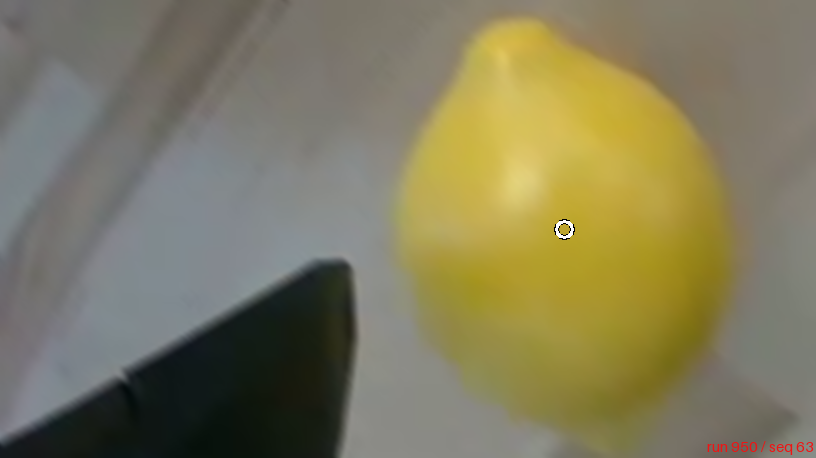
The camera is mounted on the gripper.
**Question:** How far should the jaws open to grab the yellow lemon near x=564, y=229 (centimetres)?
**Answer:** roughly 4.3 centimetres

